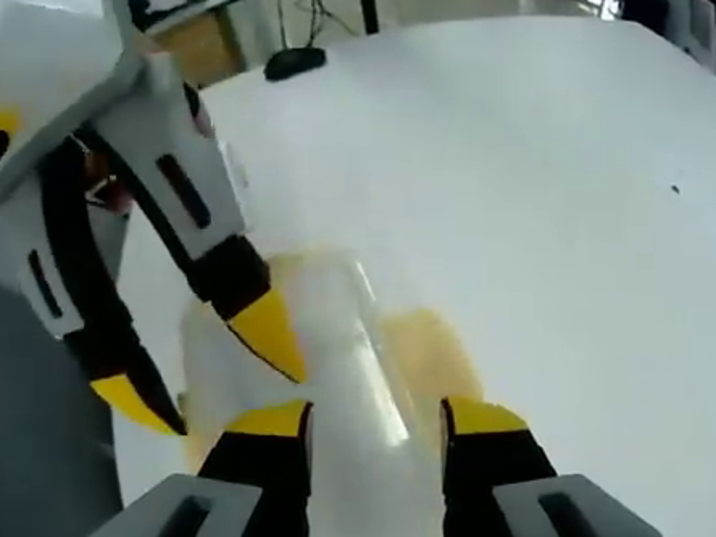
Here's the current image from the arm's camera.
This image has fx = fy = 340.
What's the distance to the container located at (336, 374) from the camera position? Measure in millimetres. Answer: Roughly 223 mm.
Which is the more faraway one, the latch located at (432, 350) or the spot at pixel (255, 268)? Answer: My answer is the latch located at (432, 350).
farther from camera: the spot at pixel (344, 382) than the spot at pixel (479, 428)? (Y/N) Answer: Y
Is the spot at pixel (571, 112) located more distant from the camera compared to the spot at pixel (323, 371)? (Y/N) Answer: Y
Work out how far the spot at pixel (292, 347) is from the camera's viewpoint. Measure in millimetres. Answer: Somewhere near 130 mm.
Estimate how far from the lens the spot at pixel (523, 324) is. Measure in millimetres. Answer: Estimated at 216 mm.
